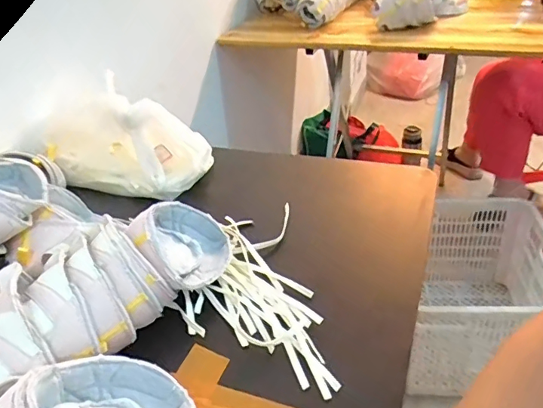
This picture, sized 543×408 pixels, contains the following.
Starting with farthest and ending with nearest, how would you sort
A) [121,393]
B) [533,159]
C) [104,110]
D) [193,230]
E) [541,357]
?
[533,159] > [104,110] > [193,230] > [121,393] > [541,357]

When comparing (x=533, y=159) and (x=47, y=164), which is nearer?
(x=47, y=164)

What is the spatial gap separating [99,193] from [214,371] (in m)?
0.384

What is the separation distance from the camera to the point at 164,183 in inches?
27.02

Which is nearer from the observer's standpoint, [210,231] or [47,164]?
[210,231]

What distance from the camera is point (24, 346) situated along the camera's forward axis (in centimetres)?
38.2

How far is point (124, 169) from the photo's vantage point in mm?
738

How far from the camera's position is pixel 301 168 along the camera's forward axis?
2.437ft

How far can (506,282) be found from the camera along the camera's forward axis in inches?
57.83

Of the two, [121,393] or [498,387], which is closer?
[498,387]

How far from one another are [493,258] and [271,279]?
1.153m

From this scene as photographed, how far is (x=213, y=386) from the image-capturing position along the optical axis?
1.427ft

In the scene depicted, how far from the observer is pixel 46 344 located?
15.41 inches

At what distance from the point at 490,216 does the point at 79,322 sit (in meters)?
1.269

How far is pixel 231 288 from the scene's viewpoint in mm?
529

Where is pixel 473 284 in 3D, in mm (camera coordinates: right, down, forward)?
(628, 249, 1504)

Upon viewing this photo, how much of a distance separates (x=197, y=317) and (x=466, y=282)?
122.7cm

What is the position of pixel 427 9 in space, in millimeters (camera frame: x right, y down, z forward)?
(394, -491, 1225)

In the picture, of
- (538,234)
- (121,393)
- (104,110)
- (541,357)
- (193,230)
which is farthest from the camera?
(538,234)

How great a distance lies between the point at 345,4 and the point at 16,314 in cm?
125.1

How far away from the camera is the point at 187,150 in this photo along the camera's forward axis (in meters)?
0.715

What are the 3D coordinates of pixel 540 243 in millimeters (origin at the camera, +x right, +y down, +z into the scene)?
(691, 102, 1246)

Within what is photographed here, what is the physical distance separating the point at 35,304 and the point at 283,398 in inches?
8.91
